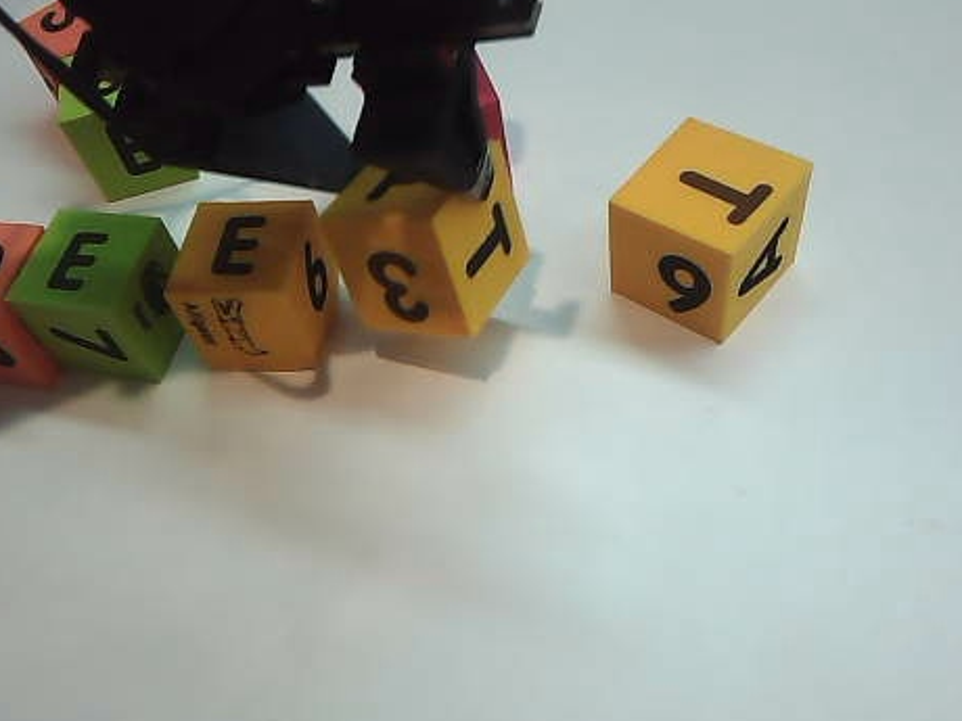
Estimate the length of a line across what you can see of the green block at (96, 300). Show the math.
Real size ≈ 6.7 cm
Edges: (86, 369), (109, 214)
Size in pixels = √((109 − 86)² + (369 − 214)²) = 157 px
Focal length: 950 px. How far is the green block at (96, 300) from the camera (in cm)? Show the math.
Distance = focal length × real size ÷ size in pixels = 950 × 6.7 ÷ 157 = 40.5 cm
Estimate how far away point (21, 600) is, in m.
0.366
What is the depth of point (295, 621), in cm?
33.7
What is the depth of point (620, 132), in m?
0.433
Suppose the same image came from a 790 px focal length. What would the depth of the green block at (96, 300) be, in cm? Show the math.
Distance = focal length × real size ÷ size in pixels = 790 × 6.7 ÷ 157 = 33.7 cm
